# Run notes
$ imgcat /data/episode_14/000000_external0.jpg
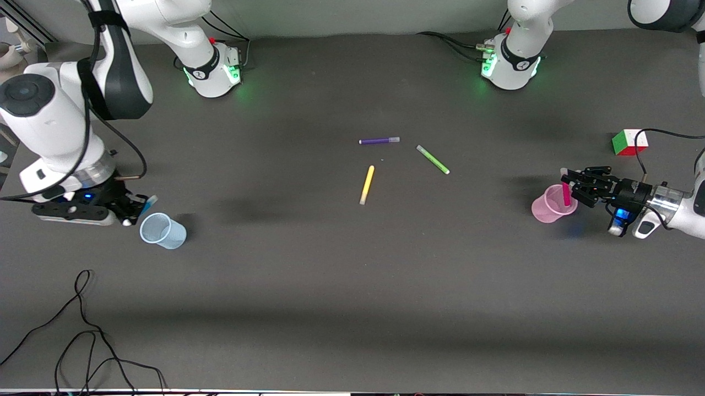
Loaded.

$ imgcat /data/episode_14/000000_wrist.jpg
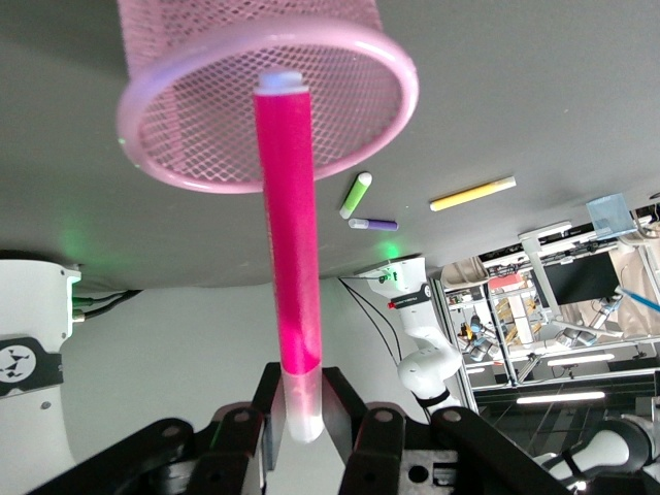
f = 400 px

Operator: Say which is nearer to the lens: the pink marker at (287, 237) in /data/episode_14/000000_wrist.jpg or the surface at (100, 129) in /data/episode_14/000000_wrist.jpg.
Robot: The pink marker at (287, 237) in /data/episode_14/000000_wrist.jpg
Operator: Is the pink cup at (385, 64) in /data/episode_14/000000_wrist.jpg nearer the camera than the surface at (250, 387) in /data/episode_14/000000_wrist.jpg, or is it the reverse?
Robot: The pink cup at (385, 64) in /data/episode_14/000000_wrist.jpg
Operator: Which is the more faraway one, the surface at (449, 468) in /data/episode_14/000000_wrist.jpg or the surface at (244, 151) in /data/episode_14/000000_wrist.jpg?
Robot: The surface at (244, 151) in /data/episode_14/000000_wrist.jpg
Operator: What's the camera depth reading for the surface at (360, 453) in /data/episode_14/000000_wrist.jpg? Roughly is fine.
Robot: Approximately 4 in
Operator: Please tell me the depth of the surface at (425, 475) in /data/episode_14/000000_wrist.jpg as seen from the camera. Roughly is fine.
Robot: Approximately 4 in
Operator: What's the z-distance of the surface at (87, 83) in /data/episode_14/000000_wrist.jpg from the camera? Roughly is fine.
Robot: Approximately 8 in
